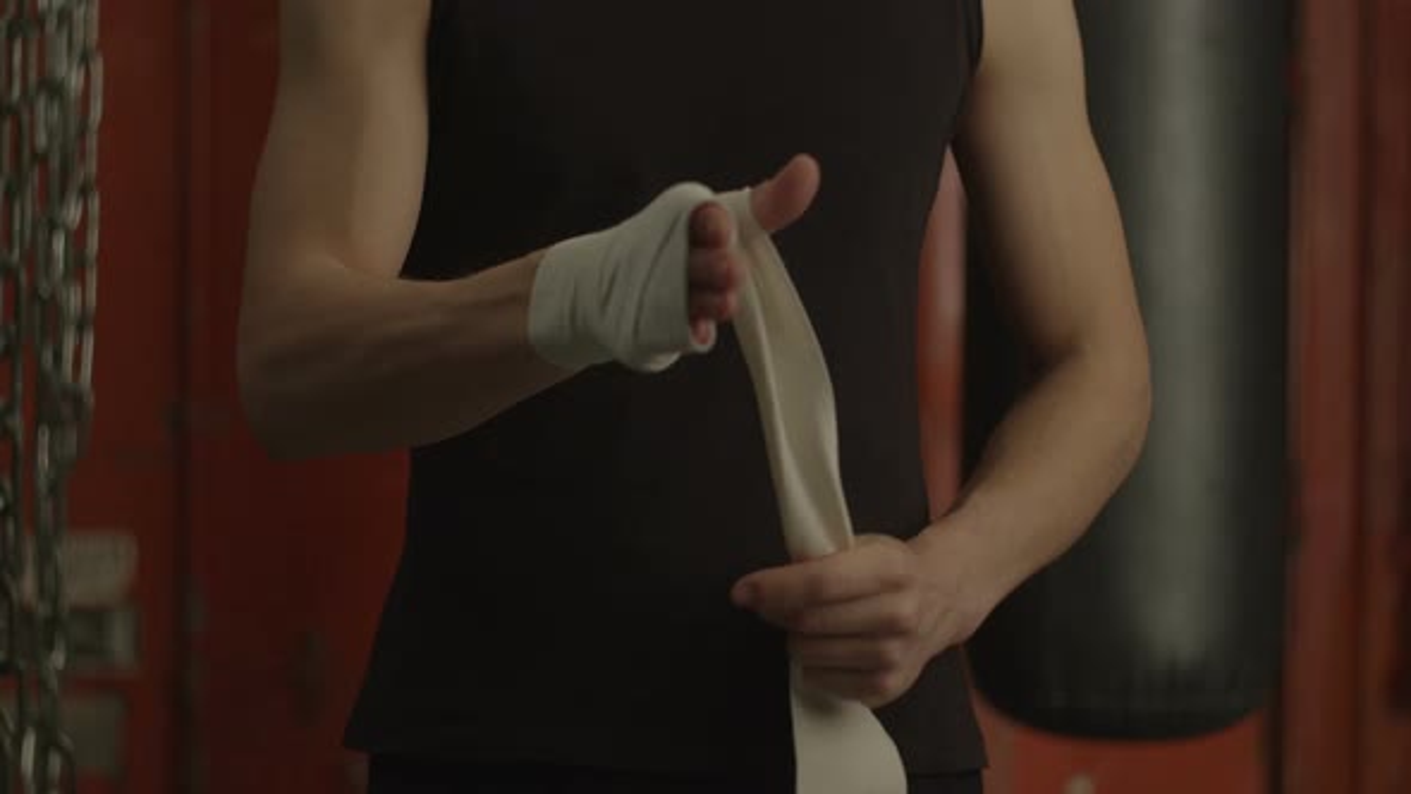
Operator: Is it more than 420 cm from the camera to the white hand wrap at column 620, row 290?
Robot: No
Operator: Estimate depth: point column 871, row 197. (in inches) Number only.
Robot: 84.9
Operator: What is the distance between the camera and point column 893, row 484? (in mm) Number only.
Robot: 2157
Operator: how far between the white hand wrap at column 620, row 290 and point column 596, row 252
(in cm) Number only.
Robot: 3.9
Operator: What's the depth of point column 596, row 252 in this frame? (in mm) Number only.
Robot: 1861
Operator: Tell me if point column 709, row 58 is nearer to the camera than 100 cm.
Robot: No
